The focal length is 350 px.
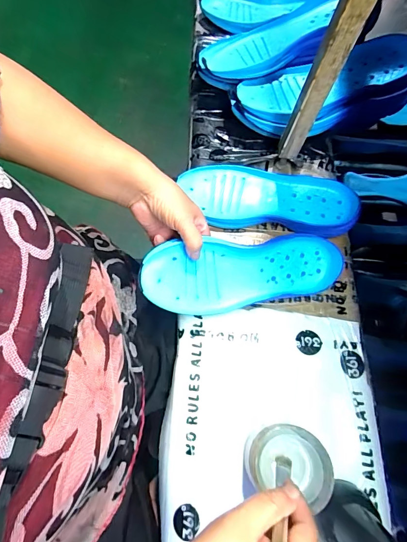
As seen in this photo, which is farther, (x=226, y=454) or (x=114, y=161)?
(x=226, y=454)

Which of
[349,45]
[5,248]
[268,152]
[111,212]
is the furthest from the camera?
[111,212]

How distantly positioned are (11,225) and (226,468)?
14.38 inches

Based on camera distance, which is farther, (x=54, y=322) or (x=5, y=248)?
(x=54, y=322)

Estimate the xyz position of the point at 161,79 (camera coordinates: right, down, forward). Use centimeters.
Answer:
(-19.8, -90.6, 158.1)

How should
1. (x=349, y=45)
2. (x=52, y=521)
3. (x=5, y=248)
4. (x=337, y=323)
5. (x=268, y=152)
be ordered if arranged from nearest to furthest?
1. (x=5, y=248)
2. (x=52, y=521)
3. (x=349, y=45)
4. (x=337, y=323)
5. (x=268, y=152)

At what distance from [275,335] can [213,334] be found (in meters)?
0.08

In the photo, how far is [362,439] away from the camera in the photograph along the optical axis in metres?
0.44

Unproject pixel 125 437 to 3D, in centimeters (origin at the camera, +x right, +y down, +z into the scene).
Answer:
(-9.8, 20.5, 43.2)

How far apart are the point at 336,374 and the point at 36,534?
0.36 metres

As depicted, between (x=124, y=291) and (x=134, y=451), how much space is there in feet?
0.66

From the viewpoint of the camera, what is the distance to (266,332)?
48.0cm

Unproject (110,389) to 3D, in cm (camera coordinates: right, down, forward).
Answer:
(-8.4, 10.5, 31.0)

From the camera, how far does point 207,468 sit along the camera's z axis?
0.42 m

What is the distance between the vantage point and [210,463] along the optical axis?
419mm

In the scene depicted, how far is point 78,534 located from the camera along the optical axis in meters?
0.38

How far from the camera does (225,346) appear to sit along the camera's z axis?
468 mm

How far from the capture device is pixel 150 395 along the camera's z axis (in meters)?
0.48

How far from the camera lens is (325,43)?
35.8cm

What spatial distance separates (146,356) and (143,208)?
19.5cm

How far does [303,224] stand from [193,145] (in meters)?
0.22

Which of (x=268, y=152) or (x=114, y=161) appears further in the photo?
(x=268, y=152)

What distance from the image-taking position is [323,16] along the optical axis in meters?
0.54
